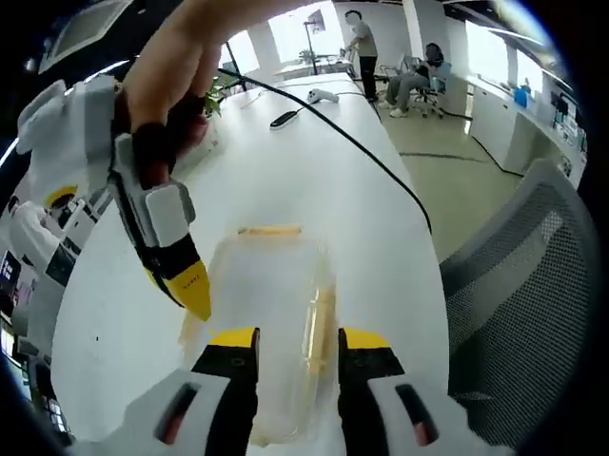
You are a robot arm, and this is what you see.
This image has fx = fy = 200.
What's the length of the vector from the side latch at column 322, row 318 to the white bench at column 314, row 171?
25.5 centimeters.
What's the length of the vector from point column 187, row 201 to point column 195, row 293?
6.2 centimeters.
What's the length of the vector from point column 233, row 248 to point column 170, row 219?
18.8 centimeters.
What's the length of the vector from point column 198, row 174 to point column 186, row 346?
42.8 centimeters.
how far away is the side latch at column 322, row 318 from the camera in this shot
19.5 centimeters.
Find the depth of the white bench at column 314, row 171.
35.2 centimeters.
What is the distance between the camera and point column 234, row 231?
30.2 centimeters.
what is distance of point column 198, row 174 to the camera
47.0 centimeters.
